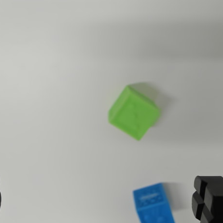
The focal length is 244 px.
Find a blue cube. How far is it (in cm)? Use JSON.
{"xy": [153, 211], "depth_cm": 39.4}
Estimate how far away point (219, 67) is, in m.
0.373
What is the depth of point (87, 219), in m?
0.461
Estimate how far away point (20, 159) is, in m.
0.429
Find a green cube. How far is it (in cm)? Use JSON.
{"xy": [133, 112], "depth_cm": 34.6}
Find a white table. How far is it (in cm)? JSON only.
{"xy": [30, 96], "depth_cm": 39.5}
